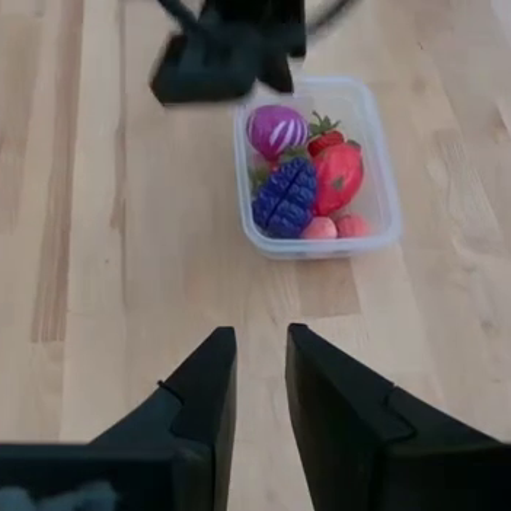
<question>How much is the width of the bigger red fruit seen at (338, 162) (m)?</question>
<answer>Approximately 0.040 metres.</answer>
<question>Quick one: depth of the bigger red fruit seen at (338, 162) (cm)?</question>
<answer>Estimated at 37.9 centimetres.</answer>
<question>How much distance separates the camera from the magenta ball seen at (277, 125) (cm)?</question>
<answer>Looks like 39.5 centimetres.</answer>
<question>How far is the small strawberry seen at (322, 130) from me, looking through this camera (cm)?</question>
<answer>That's 41.9 centimetres.</answer>
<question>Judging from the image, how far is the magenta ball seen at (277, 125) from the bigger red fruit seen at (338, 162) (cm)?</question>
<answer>Roughly 6.1 centimetres.</answer>
